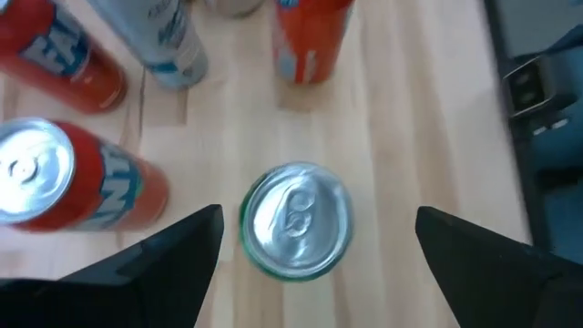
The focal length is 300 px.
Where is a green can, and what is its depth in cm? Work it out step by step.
Location: (296, 220)
Edge pixels: (292, 162), (299, 280)
Span in the image = √((299 - 292)² + (280 - 162)²) = 118 px
True span ≈ 6.0 cm
Distance = focal length · true span / span in the image = 300 · 6.0 / 118 = 15.3 cm
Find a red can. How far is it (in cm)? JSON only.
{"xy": [56, 190], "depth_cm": 14.9}
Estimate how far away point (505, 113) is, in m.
0.299
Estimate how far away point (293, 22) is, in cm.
20.9
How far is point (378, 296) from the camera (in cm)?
26.1
